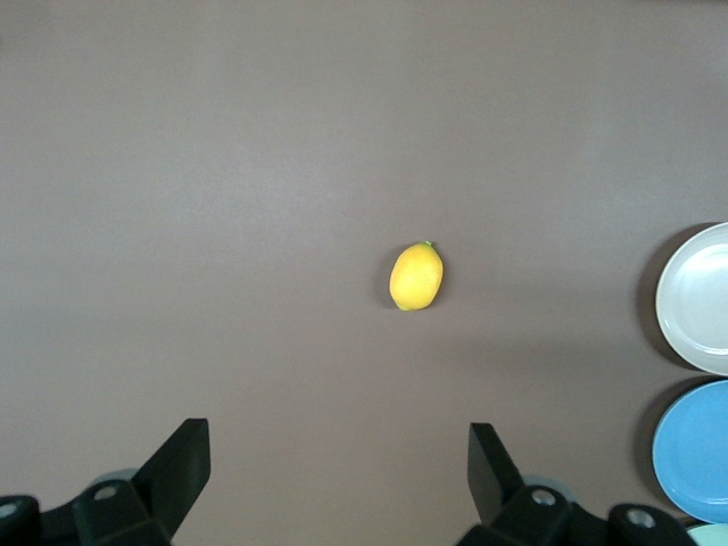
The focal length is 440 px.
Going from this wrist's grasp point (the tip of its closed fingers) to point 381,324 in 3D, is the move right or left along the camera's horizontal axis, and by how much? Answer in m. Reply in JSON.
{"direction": "right", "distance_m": 0.030}

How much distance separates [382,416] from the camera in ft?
2.019

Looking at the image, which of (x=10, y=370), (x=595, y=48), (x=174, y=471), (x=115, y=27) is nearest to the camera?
(x=174, y=471)

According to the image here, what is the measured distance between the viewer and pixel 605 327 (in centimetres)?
58.4

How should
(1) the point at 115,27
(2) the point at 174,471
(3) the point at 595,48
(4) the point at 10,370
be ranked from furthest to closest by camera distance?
1. (4) the point at 10,370
2. (1) the point at 115,27
3. (3) the point at 595,48
4. (2) the point at 174,471

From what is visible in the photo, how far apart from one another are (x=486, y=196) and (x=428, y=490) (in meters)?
0.416

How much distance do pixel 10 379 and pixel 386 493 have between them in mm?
578

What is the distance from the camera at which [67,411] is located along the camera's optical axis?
2.123 ft

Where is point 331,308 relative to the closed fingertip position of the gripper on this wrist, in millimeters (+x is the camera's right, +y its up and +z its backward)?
(-39, 20, -443)

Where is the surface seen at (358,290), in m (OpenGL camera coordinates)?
(-0.012, -0.017, -0.602)

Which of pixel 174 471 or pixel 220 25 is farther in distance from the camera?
pixel 220 25

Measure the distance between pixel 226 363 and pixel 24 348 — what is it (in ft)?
1.007

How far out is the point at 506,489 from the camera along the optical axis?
0.373 feet

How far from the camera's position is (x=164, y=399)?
63.5 centimetres

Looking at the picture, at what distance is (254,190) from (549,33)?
0.434m

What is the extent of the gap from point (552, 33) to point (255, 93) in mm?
392

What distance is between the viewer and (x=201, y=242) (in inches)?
24.07

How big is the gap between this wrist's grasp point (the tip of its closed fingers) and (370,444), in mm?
487

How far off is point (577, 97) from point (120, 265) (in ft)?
2.164

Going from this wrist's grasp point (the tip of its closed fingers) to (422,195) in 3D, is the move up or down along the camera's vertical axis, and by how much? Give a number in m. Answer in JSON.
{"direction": "up", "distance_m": 0.172}

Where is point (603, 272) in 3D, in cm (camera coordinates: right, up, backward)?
(31.1, 0.7, -57.8)

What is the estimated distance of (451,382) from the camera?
60.5 cm

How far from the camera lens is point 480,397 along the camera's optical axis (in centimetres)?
60.4

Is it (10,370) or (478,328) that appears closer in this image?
(478,328)

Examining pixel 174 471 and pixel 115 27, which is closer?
pixel 174 471

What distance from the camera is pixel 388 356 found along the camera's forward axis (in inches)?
23.92

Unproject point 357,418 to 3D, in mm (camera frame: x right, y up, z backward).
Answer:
(-14, -197, -618)
